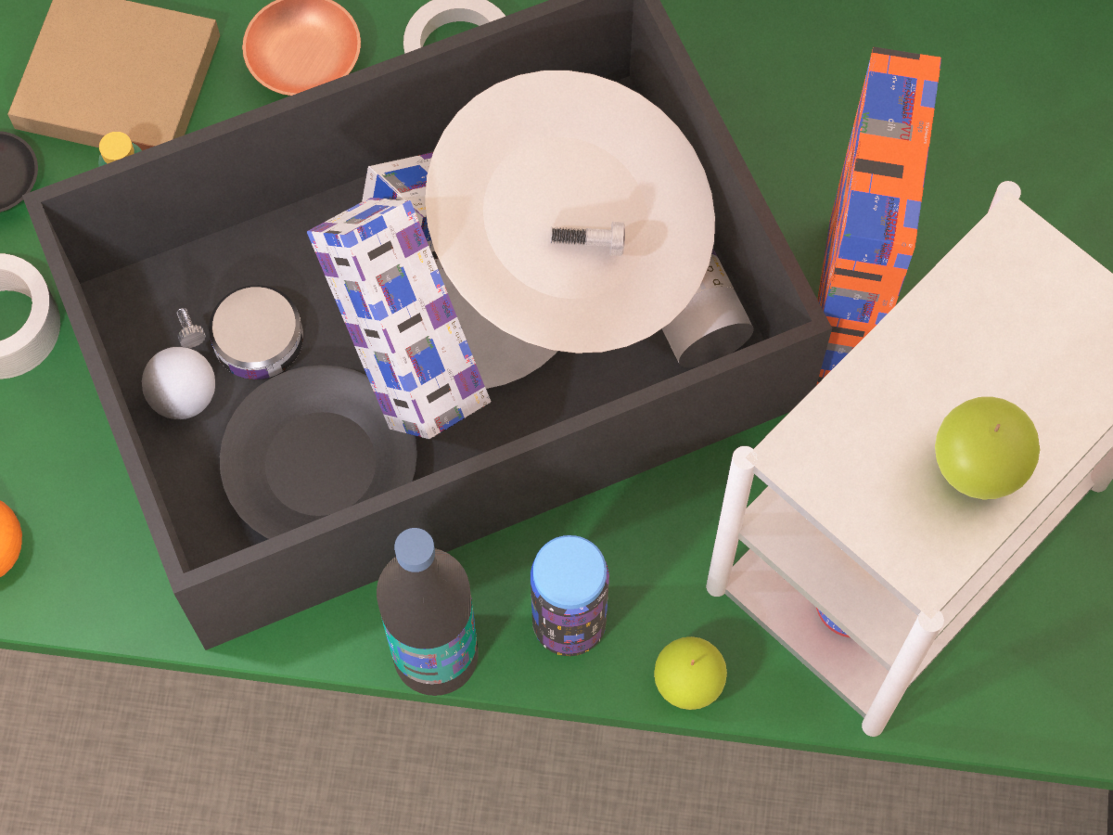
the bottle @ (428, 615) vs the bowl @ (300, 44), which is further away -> The bowl is further away.
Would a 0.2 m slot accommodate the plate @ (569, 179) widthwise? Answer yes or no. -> no
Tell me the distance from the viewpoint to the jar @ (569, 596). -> It's 1.79 m away.
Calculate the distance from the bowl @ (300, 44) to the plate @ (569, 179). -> Roughly 0.37 m.
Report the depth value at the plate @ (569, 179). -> Estimated at 1.96 m.
